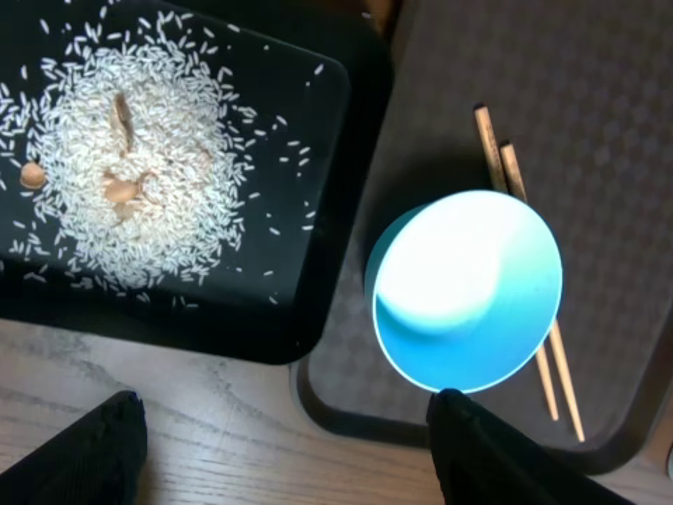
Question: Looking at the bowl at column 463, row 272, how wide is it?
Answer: about 11.6cm

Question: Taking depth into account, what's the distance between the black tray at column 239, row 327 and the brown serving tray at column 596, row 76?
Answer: about 29.0cm

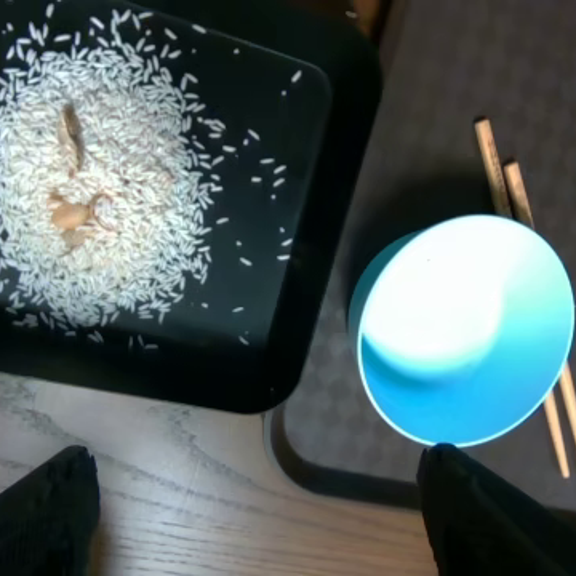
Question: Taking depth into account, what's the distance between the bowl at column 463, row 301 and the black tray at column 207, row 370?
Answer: about 15.3cm

